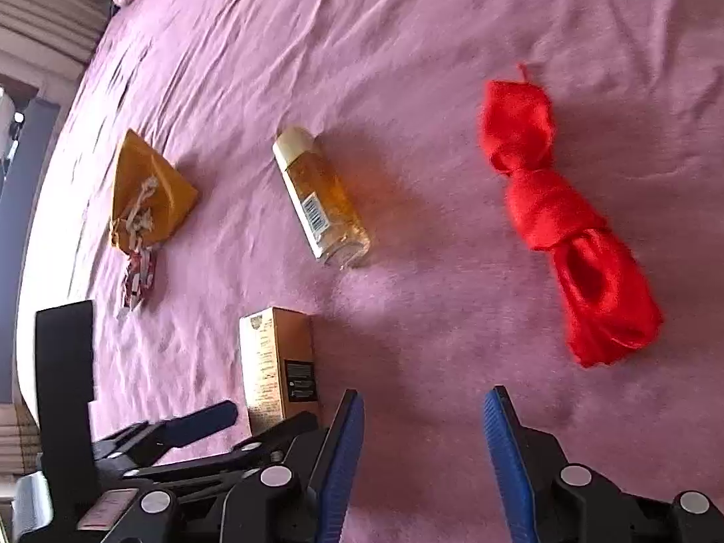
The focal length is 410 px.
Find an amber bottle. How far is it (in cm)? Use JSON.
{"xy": [323, 196], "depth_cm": 25.8}
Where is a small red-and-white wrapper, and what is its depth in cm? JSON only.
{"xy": [140, 276], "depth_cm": 38.8}
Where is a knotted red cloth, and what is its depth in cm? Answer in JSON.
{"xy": [565, 229], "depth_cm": 17.7}
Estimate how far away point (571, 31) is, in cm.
22.2
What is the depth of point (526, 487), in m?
0.078
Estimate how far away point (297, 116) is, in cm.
31.7
